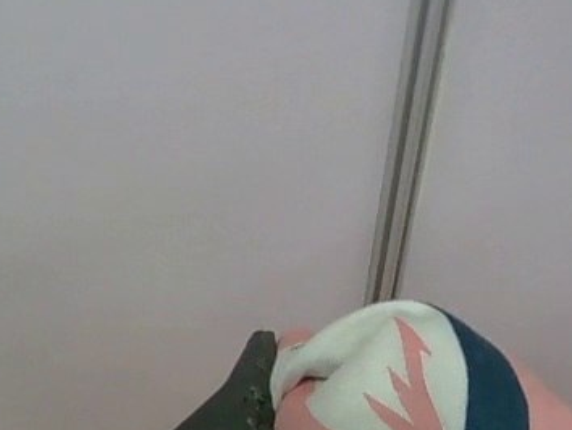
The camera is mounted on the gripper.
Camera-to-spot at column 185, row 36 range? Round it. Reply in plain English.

The camera's distance to the spot at column 185, row 36 comes out to 44cm.

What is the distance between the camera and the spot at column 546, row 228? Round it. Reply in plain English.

Relative to the camera, the spot at column 546, row 228 sits at a depth of 62cm.

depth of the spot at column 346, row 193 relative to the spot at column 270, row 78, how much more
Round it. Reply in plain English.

From the camera, the spot at column 346, row 193 is more distant than the spot at column 270, row 78 by 11cm.

